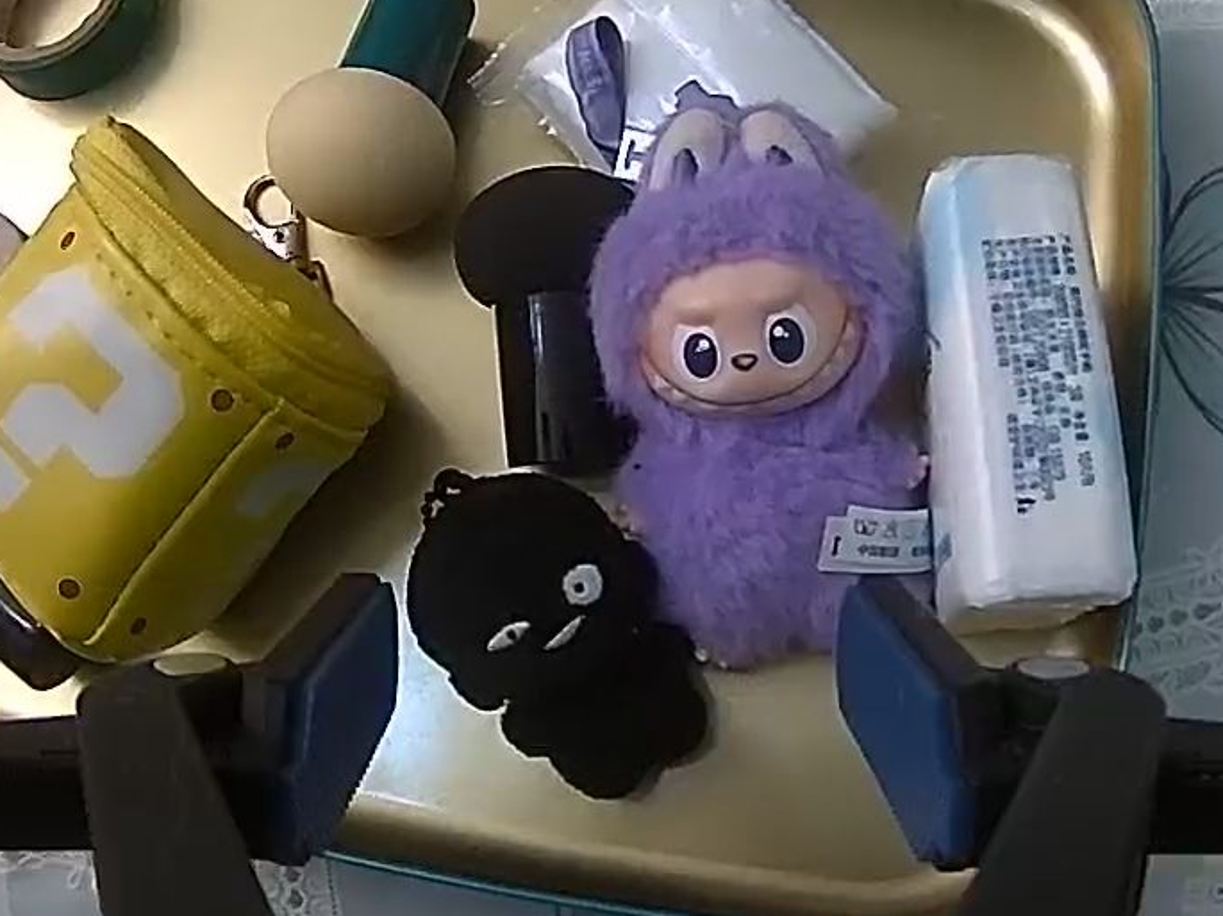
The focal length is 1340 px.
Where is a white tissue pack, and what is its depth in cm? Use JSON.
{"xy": [1034, 536], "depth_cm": 19.5}
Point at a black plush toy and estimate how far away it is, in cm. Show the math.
Position in the image: (529, 593)
Opposite edges: (426, 500), (690, 754)
Size in the image = sqrt((690 - 426)^2 + (754 - 500)^2) = 366 px
Real size ≈ 6.5 cm
Depth = focal length * real size / size in the image = 1340 * 6.5 / 366 = 23.8 cm
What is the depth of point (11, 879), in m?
0.24
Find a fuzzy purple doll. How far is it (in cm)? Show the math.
Position in the image: (757, 302)
Opposite edges: (744, 110), (772, 654)
Size in the image = sqrt((772 - 744)^2 + (654 - 110)^2) = 545 px
Real size ≈ 9.5 cm
Depth = focal length * real size / size in the image = 1340 * 9.5 / 545 = 23.4 cm
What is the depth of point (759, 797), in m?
0.23
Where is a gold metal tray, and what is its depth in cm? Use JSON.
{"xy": [984, 13], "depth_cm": 27.9}
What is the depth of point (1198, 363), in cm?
25.3
